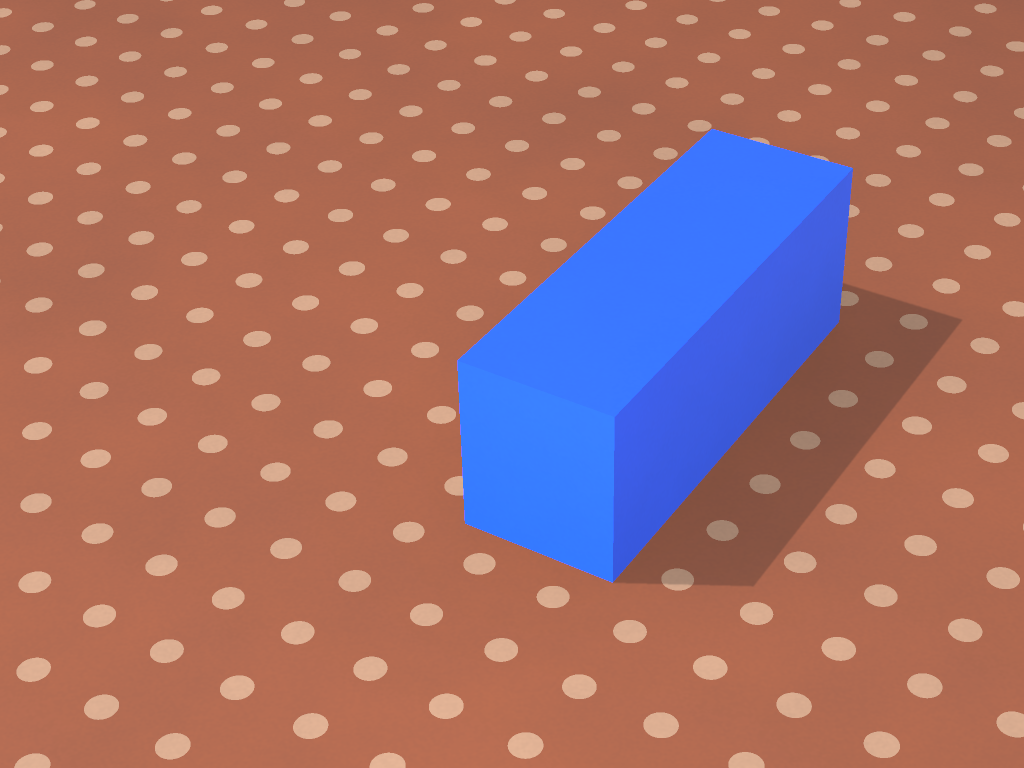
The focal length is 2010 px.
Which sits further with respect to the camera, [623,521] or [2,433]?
[2,433]

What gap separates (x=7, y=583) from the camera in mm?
349

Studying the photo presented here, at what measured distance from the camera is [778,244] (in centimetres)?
36.5

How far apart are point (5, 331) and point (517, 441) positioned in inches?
5.03

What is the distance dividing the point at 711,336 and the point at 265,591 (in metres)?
0.089

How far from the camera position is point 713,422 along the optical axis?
0.364 m

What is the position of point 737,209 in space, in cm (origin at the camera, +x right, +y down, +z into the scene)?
(4.2, -3.3, 37.5)

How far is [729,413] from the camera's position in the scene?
369 mm

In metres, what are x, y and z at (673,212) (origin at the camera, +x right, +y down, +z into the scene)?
(0.030, -0.032, 0.374)

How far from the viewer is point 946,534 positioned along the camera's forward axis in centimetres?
35.4

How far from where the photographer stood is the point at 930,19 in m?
0.515

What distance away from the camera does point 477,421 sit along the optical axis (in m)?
0.343

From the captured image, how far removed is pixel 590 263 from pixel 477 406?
1.49 inches

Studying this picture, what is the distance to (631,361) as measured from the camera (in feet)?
1.104

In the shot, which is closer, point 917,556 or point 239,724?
point 239,724

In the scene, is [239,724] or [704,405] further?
[704,405]

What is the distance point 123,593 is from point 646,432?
3.71 inches
